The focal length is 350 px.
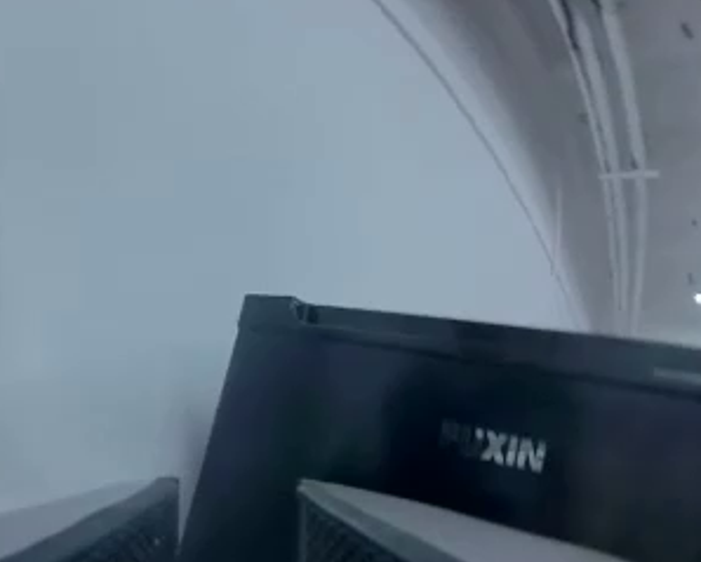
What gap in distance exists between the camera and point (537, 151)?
227.3 cm

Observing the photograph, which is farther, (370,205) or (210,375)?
(370,205)

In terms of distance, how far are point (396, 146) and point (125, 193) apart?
2.260 ft

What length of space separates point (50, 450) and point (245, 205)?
45.0cm

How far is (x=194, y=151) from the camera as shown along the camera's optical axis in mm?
474

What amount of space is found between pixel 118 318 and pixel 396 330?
0.35 metres

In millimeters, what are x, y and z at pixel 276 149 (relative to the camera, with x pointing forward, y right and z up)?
(598, -119, 231)

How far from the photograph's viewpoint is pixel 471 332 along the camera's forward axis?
200mm

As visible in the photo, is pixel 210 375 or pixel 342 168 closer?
pixel 210 375

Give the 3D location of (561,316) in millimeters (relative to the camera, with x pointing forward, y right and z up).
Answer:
(2638, 1569, -234)

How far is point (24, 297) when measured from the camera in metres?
0.29

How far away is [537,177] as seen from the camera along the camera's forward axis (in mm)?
2209

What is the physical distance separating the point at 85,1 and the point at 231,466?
62.1 centimetres

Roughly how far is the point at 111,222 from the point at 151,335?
0.522 ft

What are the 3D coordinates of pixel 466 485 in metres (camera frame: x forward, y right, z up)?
(0.173, 0.065, -0.102)

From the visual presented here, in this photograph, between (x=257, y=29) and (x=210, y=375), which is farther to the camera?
(x=257, y=29)

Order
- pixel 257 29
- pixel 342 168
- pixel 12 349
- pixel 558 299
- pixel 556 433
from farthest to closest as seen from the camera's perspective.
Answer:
pixel 558 299
pixel 342 168
pixel 257 29
pixel 12 349
pixel 556 433

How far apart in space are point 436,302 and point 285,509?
2.866ft

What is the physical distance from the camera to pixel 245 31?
561 mm

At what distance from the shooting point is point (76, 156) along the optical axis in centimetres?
34.2

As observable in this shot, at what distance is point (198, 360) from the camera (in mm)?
465

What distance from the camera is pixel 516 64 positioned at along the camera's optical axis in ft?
7.18

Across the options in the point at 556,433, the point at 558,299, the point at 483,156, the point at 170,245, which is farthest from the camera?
the point at 558,299
